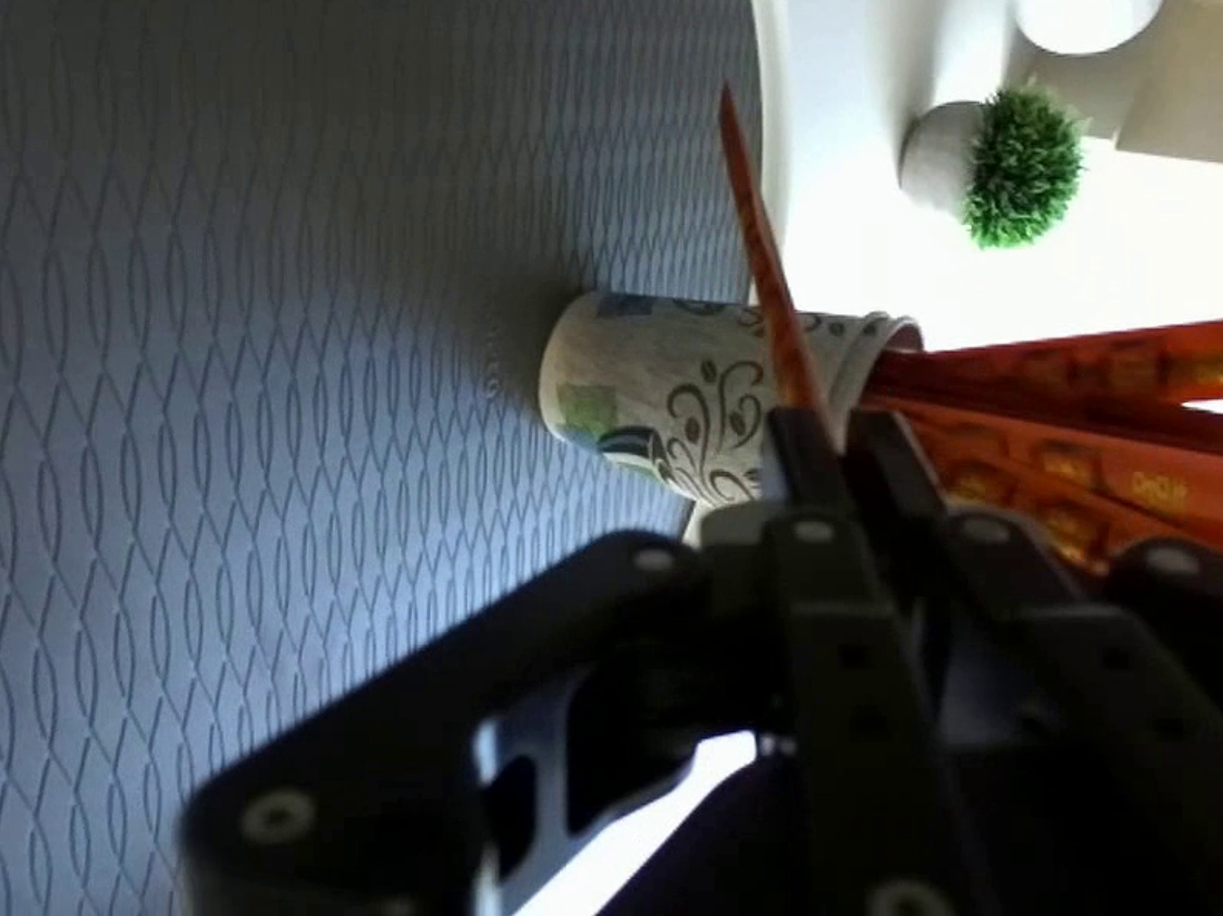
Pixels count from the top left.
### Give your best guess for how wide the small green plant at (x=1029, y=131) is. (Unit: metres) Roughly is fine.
0.08 metres

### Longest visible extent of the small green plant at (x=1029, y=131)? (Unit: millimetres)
108 millimetres

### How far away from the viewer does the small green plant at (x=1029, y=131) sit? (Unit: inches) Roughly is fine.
30 inches

